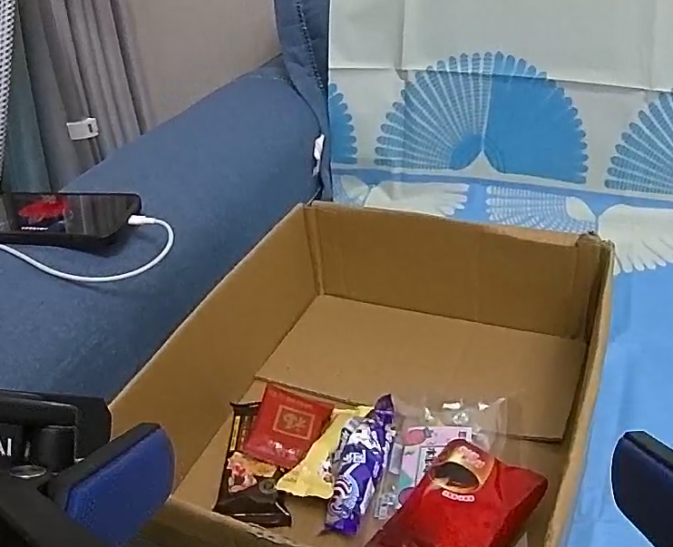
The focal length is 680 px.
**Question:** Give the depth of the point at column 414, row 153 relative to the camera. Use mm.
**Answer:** 836

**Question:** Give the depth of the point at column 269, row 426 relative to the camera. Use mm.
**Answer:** 473

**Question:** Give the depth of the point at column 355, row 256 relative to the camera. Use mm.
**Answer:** 612

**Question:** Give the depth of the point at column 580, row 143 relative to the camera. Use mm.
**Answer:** 759

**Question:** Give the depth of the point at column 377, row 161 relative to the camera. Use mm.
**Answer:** 852

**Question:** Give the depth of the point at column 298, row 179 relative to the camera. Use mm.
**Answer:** 790

